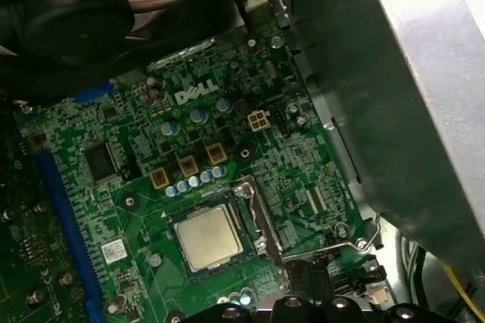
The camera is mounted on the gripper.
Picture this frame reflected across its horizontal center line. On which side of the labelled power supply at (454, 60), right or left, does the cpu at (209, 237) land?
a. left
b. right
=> a.
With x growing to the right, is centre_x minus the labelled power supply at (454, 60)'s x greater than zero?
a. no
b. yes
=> a.
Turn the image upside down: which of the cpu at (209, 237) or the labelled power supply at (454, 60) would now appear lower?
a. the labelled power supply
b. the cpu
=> a.
